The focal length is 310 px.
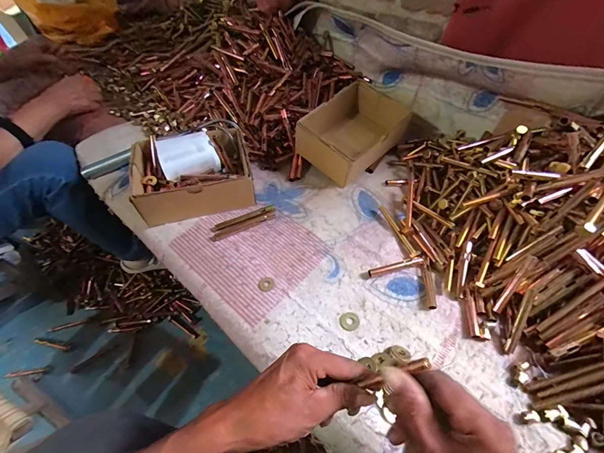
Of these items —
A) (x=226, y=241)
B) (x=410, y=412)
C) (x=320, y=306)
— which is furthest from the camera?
(x=226, y=241)

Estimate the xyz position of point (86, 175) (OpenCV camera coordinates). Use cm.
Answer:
(-40.8, -9.6, 58.0)

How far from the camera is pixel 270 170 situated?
2.052 feet

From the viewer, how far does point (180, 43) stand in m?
0.846

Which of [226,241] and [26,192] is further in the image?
[26,192]

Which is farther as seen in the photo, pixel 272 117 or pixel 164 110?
pixel 164 110

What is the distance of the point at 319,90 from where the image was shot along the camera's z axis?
0.688m

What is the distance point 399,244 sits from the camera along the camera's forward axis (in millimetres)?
487

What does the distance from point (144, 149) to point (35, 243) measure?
2.984 feet

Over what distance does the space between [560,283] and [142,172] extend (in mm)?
630

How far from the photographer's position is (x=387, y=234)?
502mm

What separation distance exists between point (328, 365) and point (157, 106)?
70.2 centimetres

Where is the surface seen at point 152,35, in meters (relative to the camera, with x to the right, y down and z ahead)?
(-0.481, -0.615, 0.986)

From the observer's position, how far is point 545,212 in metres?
0.424

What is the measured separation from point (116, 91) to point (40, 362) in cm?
75.0

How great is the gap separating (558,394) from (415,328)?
15.7cm

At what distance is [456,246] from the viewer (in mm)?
467

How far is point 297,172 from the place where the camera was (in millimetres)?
593

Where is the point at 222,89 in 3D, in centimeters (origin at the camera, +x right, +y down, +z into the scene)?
(-17.3, -29.8, 66.9)

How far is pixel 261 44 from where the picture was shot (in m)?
0.699

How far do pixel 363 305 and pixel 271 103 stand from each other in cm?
43.9

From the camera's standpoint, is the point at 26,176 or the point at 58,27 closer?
the point at 26,176

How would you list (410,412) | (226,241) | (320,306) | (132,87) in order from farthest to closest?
(132,87)
(226,241)
(320,306)
(410,412)
